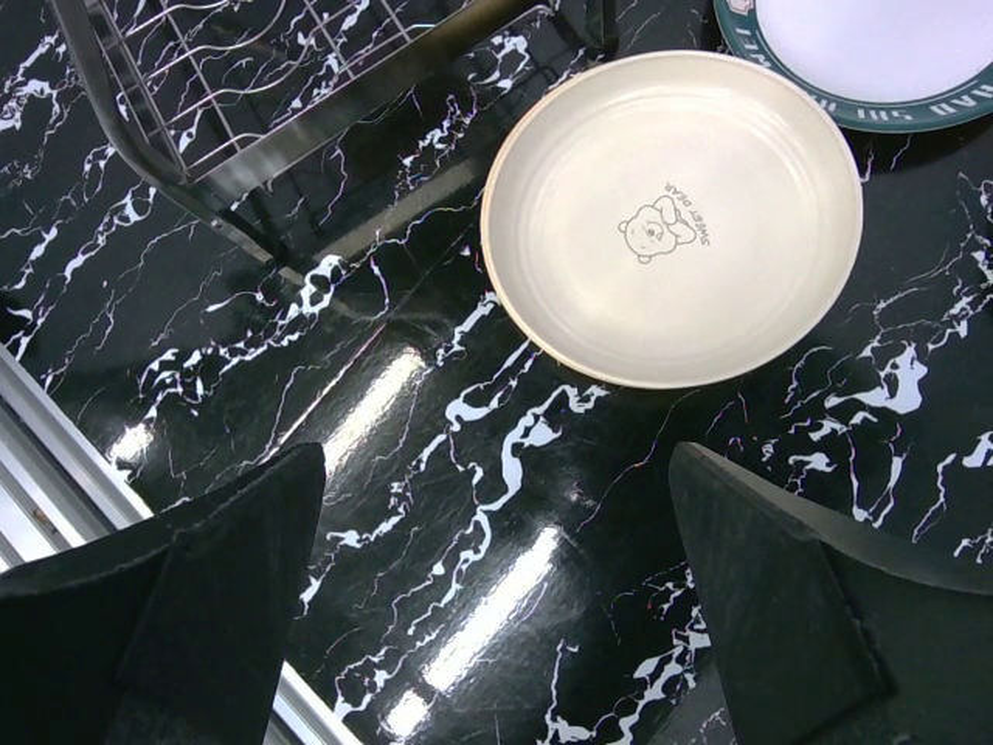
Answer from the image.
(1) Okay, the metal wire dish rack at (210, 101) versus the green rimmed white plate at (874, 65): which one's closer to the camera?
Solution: the green rimmed white plate
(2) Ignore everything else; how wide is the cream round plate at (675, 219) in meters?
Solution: 0.201 m
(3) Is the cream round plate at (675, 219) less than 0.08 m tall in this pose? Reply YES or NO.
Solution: YES
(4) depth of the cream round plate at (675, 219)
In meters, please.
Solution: 0.358 m
